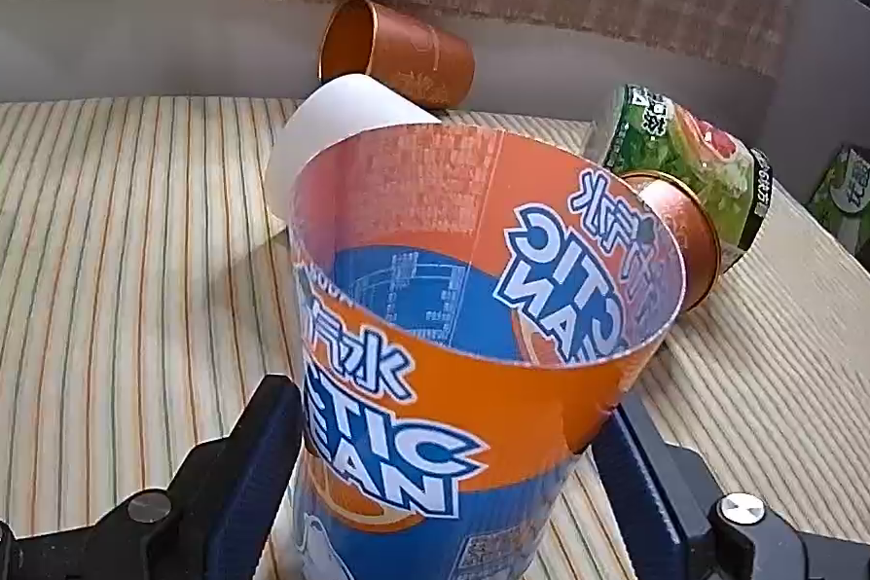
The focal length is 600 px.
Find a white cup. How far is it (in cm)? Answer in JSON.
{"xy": [352, 104], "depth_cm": 22.5}
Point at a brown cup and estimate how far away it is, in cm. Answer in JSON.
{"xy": [428, 64], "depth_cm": 35.8}
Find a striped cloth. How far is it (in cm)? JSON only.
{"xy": [39, 403], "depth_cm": 16.1}
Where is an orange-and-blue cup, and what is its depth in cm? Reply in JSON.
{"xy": [488, 288], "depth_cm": 12.9}
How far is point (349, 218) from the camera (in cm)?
11.7
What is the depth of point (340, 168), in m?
0.11
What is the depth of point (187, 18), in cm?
32.8
